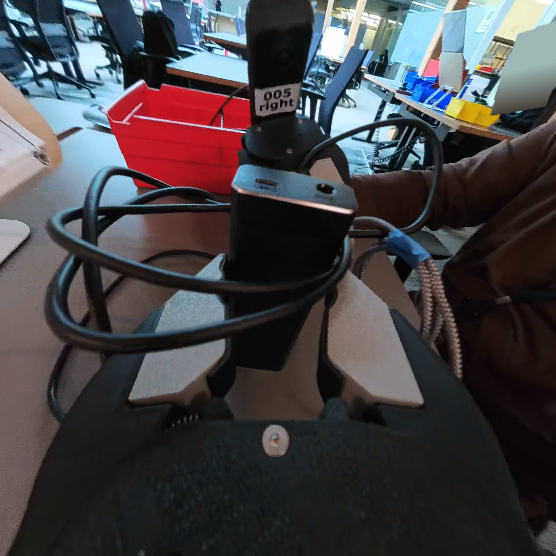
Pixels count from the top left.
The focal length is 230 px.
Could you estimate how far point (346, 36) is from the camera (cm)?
495

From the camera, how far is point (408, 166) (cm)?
313

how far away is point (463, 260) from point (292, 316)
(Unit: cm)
41

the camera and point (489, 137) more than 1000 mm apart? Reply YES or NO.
YES

